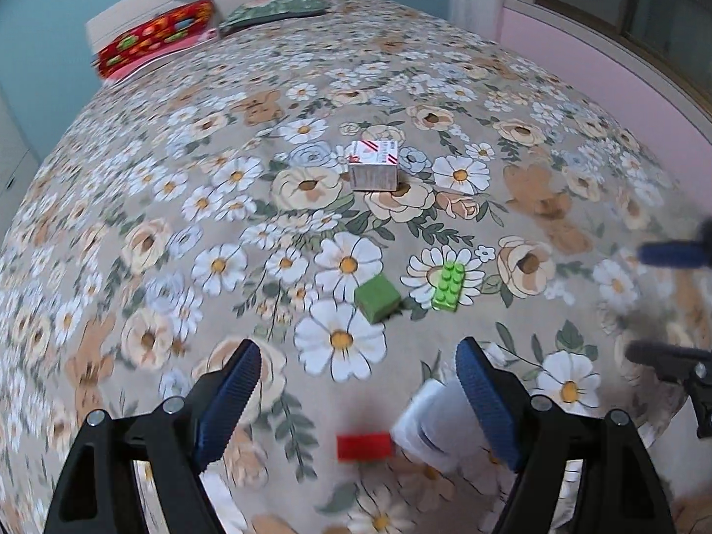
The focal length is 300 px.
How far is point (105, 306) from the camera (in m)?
0.280
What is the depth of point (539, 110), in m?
0.477
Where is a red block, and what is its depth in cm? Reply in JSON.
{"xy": [372, 445], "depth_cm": 19.3}
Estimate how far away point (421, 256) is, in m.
0.304
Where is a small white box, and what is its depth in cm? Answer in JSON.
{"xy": [372, 159], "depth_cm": 32.2}
